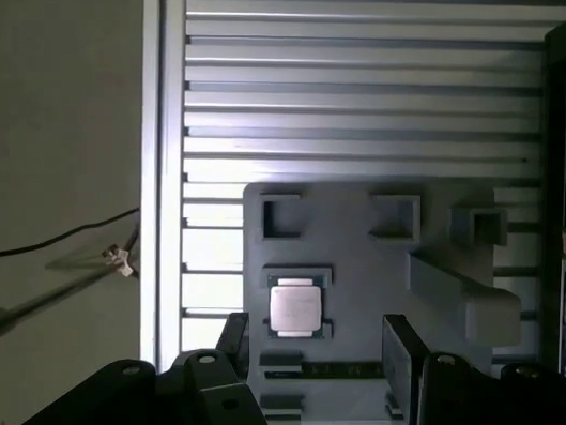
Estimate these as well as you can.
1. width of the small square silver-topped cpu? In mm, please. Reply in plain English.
To grasp the small square silver-topped cpu, the gripper must open about 43 millimetres.
